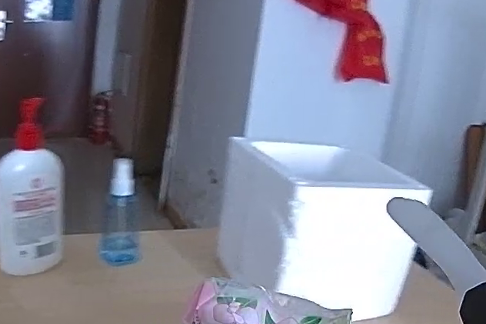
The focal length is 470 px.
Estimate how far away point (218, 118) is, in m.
2.04
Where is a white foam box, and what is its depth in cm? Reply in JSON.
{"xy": [307, 228], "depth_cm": 43.7}
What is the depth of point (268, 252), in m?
0.48
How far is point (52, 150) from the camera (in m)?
3.66
